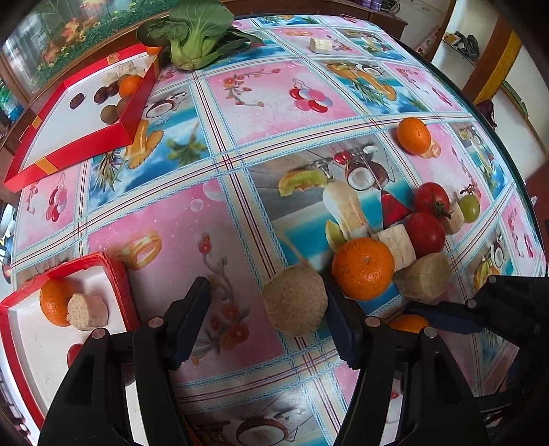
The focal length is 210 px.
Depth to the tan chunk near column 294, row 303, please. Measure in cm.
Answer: 9.1 centimeters
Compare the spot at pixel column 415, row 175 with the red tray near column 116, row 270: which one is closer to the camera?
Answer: the red tray near column 116, row 270
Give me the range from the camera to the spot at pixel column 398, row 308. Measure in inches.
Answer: 4.5 inches
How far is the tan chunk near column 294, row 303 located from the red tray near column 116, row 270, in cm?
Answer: 10.3 centimeters
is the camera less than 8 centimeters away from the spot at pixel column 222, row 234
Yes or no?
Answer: no
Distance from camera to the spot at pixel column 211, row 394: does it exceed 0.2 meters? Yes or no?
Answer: no
